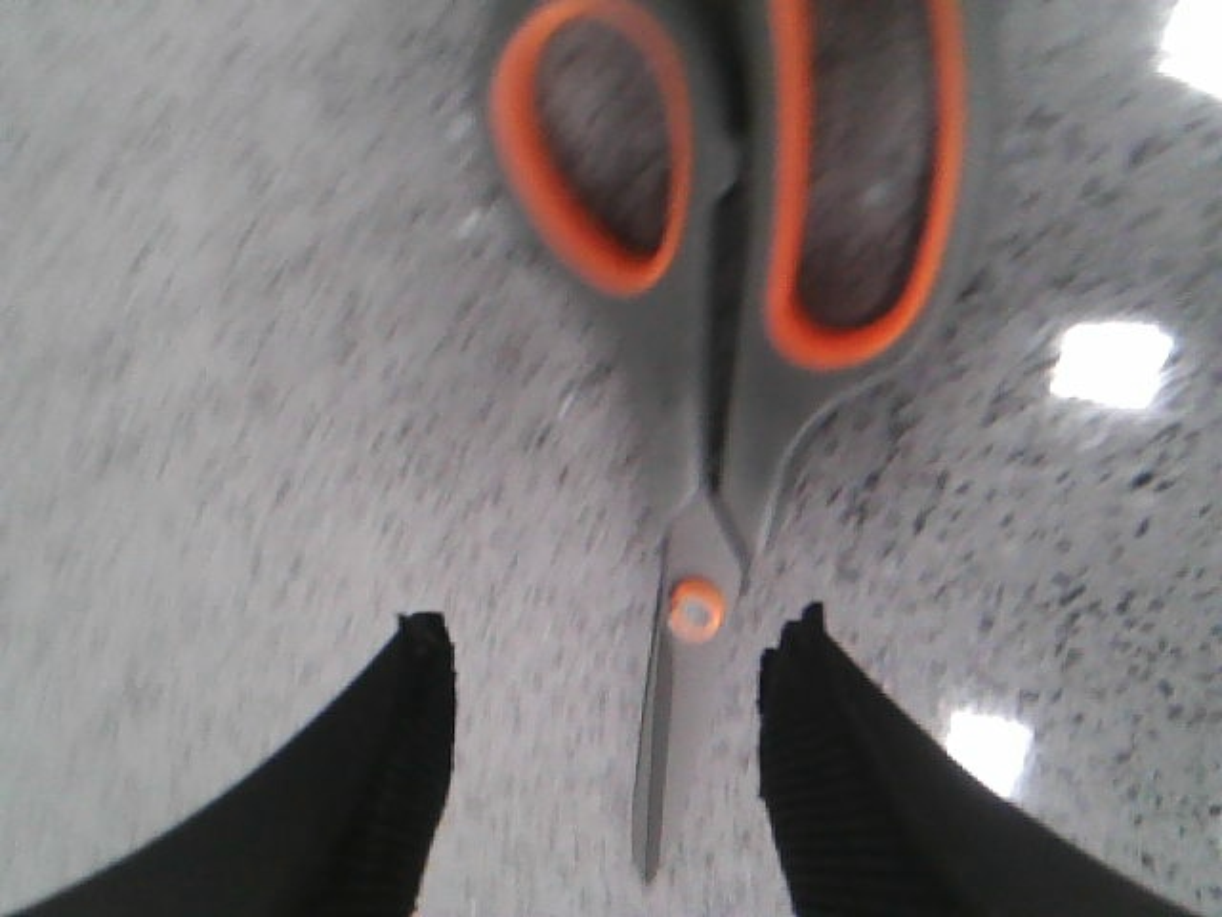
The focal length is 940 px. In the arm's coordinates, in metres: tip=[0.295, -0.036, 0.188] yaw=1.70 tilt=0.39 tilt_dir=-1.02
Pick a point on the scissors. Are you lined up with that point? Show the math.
Scissors: at (736, 289)
Where the gripper would land: (721, 470)
Error right in the image: about -0.001 m
Error up in the image: about 0.031 m
Image right, in the arm's axes = (cos(yaw), sin(yaw)) = (cos(1.70), sin(1.70)) = (-0.129, 0.992)
Image up, in the arm's axes = (-sin(yaw), cos(yaw)) = (-0.992, -0.129)
Move = error right * image right + error up * image up = -0.001 * (-0.129, 0.992) + 0.031 * (-0.992, -0.129) = (-0.031, -0.005) m
Target = tip + move = (0.295, -0.036) + (-0.031, -0.005) = (0.264, -0.041) m
Length of the move = sqrt((-0.031)^2 + (-0.005)^2) = 0.031 m
Lined up (within 0.02 m)? 0.031 >= 0.02, so no
